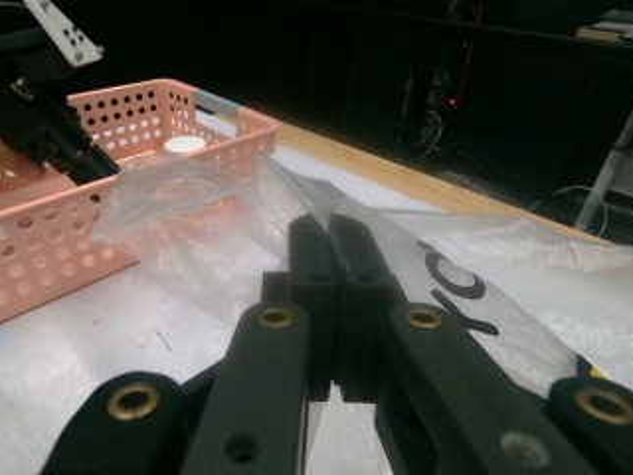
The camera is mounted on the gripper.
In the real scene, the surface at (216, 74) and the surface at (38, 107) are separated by 1.030 m, point to point.
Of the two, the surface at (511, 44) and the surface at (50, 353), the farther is the surface at (511, 44).
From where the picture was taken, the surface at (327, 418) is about 0.233 m away.
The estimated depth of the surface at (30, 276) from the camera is 0.276 m.
